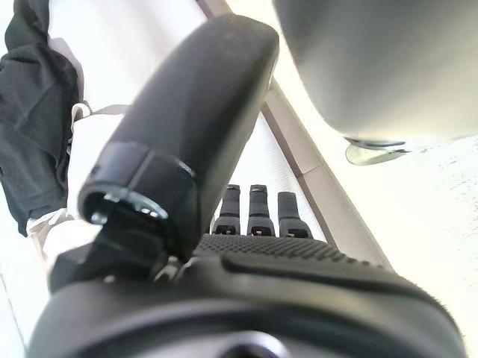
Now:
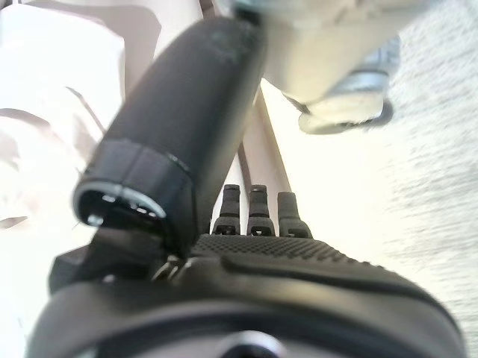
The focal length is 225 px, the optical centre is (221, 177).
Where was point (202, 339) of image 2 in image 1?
moved
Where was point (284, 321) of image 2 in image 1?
on the gripper
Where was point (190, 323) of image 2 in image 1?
on the gripper
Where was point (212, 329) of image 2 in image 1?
on the gripper
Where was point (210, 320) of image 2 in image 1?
on the gripper
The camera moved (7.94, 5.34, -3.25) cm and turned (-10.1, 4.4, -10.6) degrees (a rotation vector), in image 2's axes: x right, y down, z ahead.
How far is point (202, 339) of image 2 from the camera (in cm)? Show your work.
Match in image 1: it moved, so can't triangulate
Depth ≈ 4.1 cm
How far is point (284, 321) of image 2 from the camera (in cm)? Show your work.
Match in image 1: it moves with the camera, so can't triangulate
Depth ≈ 4.1 cm
